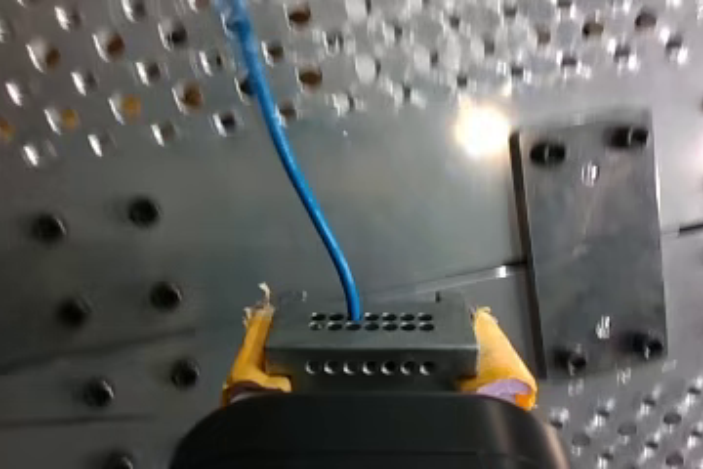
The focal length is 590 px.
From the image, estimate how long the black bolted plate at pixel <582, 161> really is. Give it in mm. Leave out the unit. 95
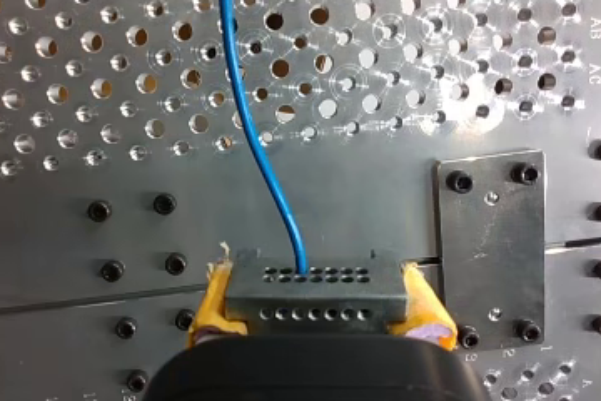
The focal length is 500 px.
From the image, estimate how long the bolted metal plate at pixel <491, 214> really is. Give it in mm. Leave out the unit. 99
